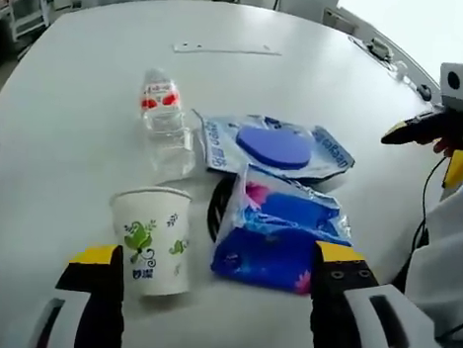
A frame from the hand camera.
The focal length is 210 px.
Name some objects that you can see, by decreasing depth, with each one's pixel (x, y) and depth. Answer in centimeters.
white plastic strip: [185, 46]; 43.7 cm
blue white wipes pack: [231, 143]; 24.1 cm
black round object: [221, 194]; 22.4 cm
clear plastic bottle: [168, 136]; 21.3 cm
blue tissue pack: [271, 225]; 15.9 cm
white paper cup: [151, 224]; 14.0 cm

